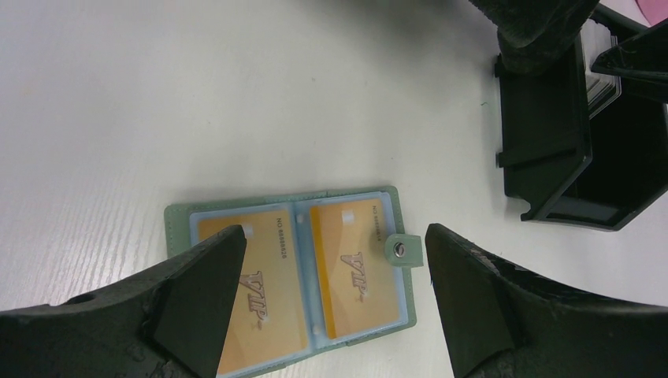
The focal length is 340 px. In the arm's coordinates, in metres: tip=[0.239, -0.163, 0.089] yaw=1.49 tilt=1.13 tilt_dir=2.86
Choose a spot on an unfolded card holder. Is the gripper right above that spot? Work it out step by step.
Unfolded card holder: pixel (304, 272)
Where the gripper would land: (291, 241)
Offset right in the image ≈ 0.009 m
Offset up in the image ≈ -0.018 m
Image right, in the arm's axes = (cos(yaw), sin(yaw)) = (cos(1.49), sin(1.49)) = (0.081, 0.997)
Image up, in the arm's axes = (-sin(yaw), cos(yaw)) = (-0.997, 0.081)
Move = offset right × image right + offset up × image up = 0.009 × (0.081, 0.997) + (-0.018) × (-0.997, 0.081) = (0.019, 0.008) m
Target = tip + move = (0.239, -0.163) + (0.019, 0.008) = (0.258, -0.155) m
Length of the move = √(0.019² + 0.008²) = 0.021 m
Lined up (within 0.02 m)? 0.021 ≥ 0.02, so no
